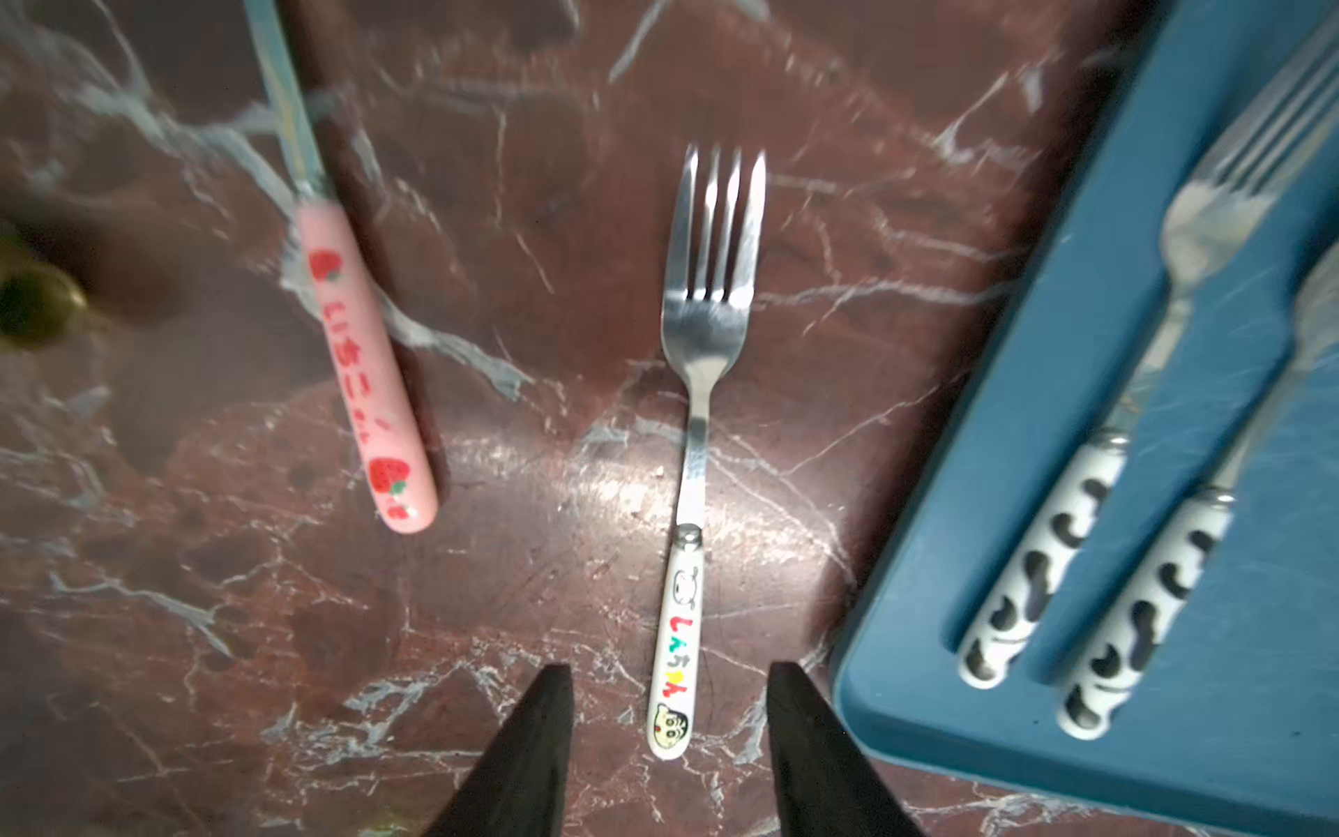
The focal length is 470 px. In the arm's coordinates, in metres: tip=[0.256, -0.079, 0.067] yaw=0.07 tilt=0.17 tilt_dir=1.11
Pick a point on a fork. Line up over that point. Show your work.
Fork: pixel (704, 309)
Where the gripper would land: (654, 528)
Offset right in the picture ≈ 0.014 m
Offset up in the picture ≈ 0.063 m
Picture right, in the arm's axes = (cos(yaw), sin(yaw)) = (cos(0.07), sin(0.07)) = (0.998, 0.070)
Picture up, in the arm's axes = (-sin(yaw), cos(yaw)) = (-0.070, 0.998)
Move = offset right * picture right + offset up * picture up = 0.014 * (0.998, 0.070) + 0.063 * (-0.070, 0.998) = (0.010, 0.064) m
Target = tip + move = (0.256, -0.079) + (0.010, 0.064) = (0.266, -0.015) m
Distance to move = sqrt(0.010^2 + 0.064^2) = 0.065 m
Lined up before moving (within 0.02 m)? 0.065 >= 0.02, so no
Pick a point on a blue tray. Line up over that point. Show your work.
Blue tray: pixel (1220, 748)
Where the gripper would land: (654, 528)
Offset right in the picture ≈ 0.223 m
Offset up in the picture ≈ -0.099 m
Picture right, in the arm's axes = (cos(yaw), sin(yaw)) = (cos(0.07), sin(0.07)) = (0.998, 0.070)
Picture up, in the arm's axes = (-sin(yaw), cos(yaw)) = (-0.070, 0.998)
Move = offset right * picture right + offset up * picture up = 0.223 * (0.998, 0.070) + (-0.099) * (-0.070, 0.998) = (0.229, -0.083) m
Target = tip + move = (0.256, -0.079) + (0.229, -0.083) = (0.485, -0.162) m
Distance to move = sqrt(0.229^2 + (-0.083)^2) = 0.244 m
Lined up before moving (within 0.02 m)? 0.244 >= 0.02, so no
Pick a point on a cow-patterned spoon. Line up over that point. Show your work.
Cow-patterned spoon: pixel (1104, 678)
Where the gripper would land: (654, 528)
Offset right in the picture ≈ 0.142 m
Offset up in the picture ≈ -0.045 m
Picture right, in the arm's axes = (cos(yaw), sin(yaw)) = (cos(0.07), sin(0.07)) = (0.998, 0.070)
Picture up, in the arm's axes = (-sin(yaw), cos(yaw)) = (-0.070, 0.998)
Move = offset right * picture right + offset up * picture up = 0.142 * (0.998, 0.070) + (-0.045) * (-0.070, 0.998) = (0.145, -0.035) m
Target = tip + move = (0.256, -0.079) + (0.145, -0.035) = (0.401, -0.114) m
Distance to move = sqrt(0.145^2 + (-0.035)^2) = 0.149 m
Lined up before moving (within 0.02 m)? 0.149 >= 0.02, so no
